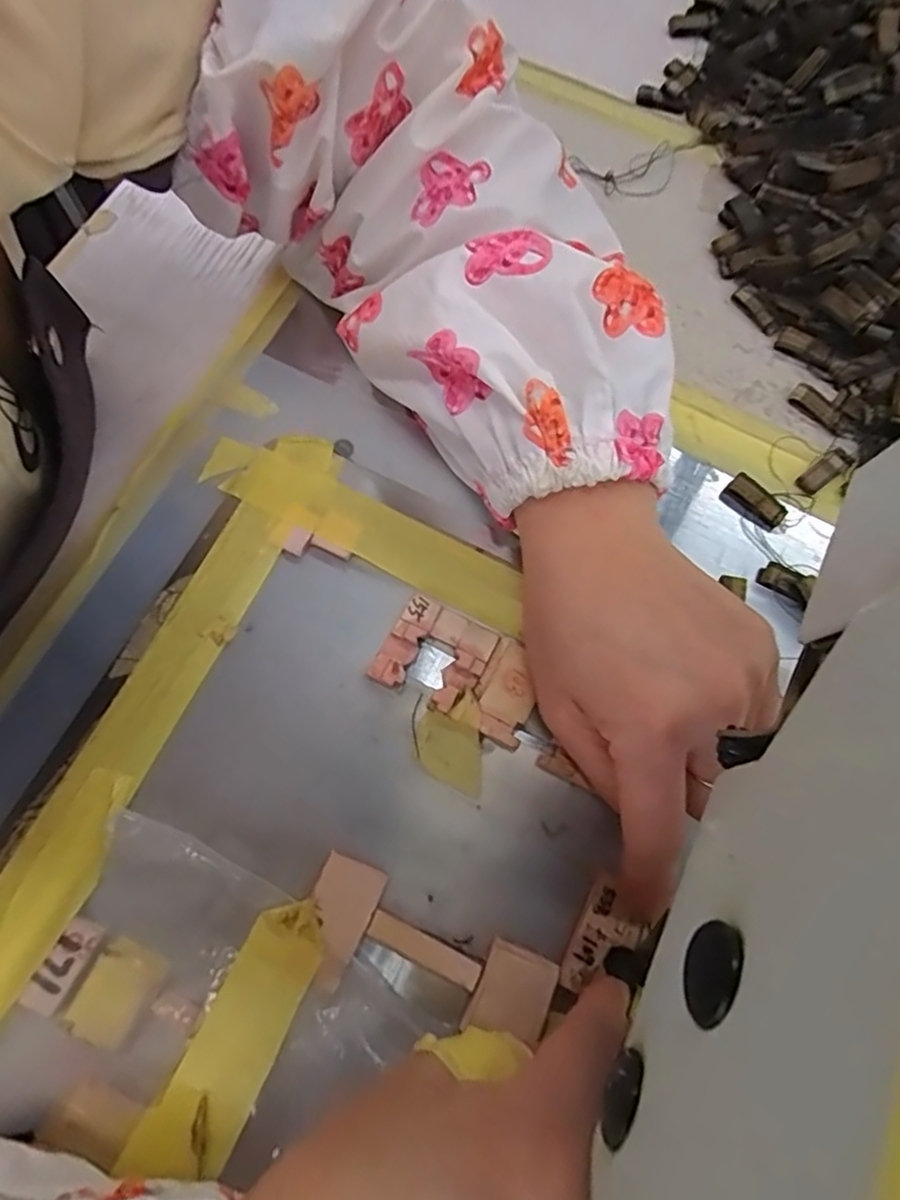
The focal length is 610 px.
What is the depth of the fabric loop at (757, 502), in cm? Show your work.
Opposite edges: (727, 484), (780, 525)
Actual size ≈ 2.8 cm
Size in the image = √((780 − 727)² + (525 − 484)²) = 67 px
Distance = focal length × actual size ÷ size in the image = 610 × 2.8 ÷ 67 = 25.5 cm
